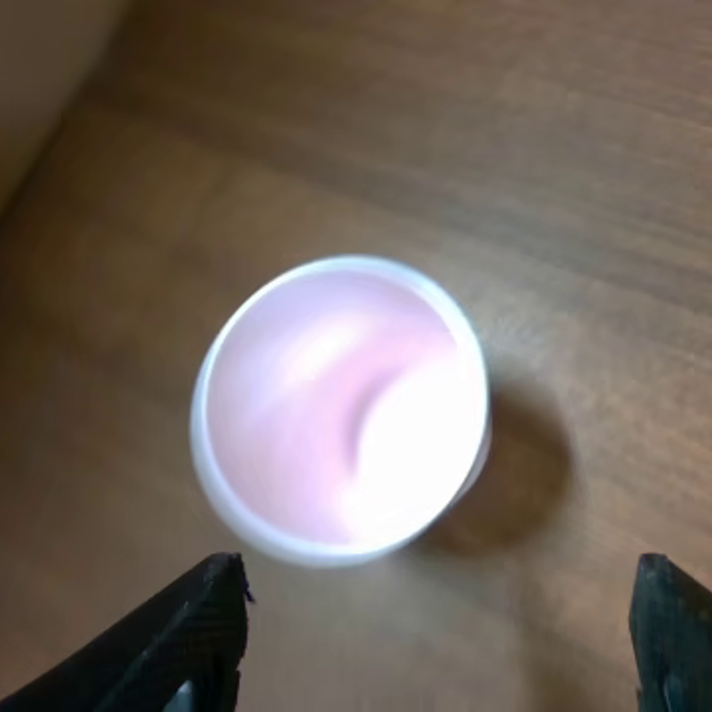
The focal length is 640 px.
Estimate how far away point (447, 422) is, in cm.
23.8
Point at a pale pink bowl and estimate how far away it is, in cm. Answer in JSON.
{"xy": [343, 386], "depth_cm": 23.7}
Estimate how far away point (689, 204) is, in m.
0.24
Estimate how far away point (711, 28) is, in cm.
25.2
